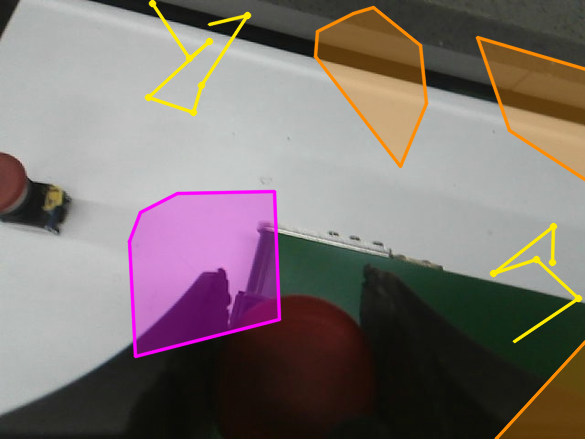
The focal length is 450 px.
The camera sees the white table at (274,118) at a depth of 36 centimeters.
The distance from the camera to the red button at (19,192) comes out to 25 centimeters.
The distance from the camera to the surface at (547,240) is 36 centimeters.
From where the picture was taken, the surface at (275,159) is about 35 centimeters away.
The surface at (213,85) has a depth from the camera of 37 centimeters.
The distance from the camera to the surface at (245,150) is 35 centimeters.
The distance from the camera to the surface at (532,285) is 35 centimeters.
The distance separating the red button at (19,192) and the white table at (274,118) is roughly 19 centimeters.
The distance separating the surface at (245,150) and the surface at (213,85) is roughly 6 centimeters.
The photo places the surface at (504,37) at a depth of 31 centimeters.
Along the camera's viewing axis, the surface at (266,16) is 36 centimeters out.
